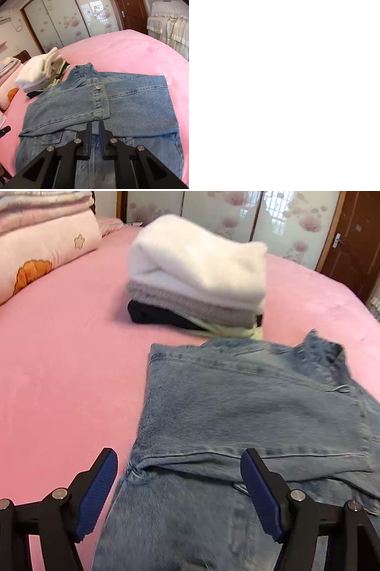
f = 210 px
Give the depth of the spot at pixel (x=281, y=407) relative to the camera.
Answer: 27.2 centimetres
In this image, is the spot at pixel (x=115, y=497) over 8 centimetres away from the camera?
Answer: Yes
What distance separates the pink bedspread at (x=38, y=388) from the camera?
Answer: 24.8 centimetres
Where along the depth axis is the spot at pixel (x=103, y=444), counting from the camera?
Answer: 21.5 centimetres
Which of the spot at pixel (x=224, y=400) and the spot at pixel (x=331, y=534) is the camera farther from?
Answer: The spot at pixel (x=224, y=400)
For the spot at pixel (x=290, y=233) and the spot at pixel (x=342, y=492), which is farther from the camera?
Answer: The spot at pixel (x=290, y=233)
